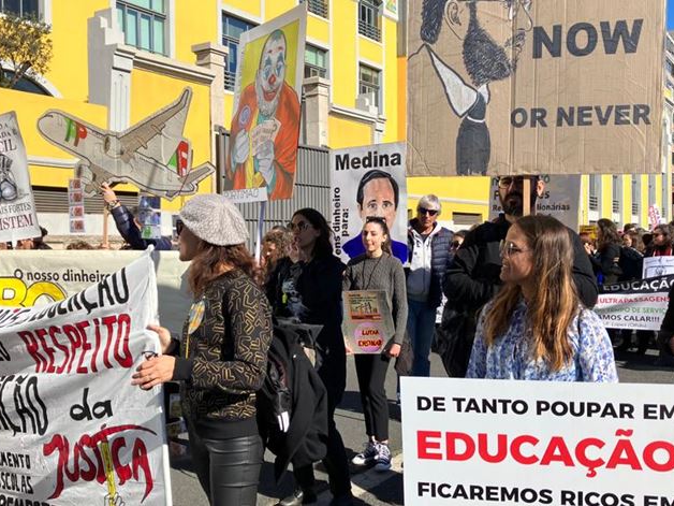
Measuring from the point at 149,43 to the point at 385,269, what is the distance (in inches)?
708

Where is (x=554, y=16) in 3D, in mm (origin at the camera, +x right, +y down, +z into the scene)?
(1136, -1235, 3743)

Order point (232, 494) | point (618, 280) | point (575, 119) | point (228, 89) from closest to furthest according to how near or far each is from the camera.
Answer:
point (232, 494) < point (575, 119) < point (618, 280) < point (228, 89)

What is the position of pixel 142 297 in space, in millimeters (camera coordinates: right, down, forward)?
(-789, 178, 2885)

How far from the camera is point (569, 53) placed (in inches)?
147

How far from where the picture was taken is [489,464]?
8.01 feet

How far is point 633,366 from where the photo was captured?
8880 mm

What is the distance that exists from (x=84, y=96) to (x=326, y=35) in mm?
10702

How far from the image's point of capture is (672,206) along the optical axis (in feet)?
191

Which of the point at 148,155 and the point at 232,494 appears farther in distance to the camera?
the point at 148,155

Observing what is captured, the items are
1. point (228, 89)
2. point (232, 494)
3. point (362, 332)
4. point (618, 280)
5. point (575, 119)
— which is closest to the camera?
point (232, 494)

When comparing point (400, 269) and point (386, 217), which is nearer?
point (400, 269)

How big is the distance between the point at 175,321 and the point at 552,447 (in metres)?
3.84

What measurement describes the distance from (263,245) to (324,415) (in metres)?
2.77

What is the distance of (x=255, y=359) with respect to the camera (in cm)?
267

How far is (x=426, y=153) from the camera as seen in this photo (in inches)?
160

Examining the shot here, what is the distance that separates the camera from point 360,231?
24.1 ft

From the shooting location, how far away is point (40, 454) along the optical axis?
316 cm

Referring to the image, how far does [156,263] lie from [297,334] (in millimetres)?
2698

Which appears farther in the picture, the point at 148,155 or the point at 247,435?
the point at 148,155

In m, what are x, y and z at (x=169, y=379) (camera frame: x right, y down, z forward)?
(-0.60, 0.45, 2.55)

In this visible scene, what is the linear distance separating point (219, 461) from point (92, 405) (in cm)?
64

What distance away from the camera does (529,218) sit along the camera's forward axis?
260 centimetres
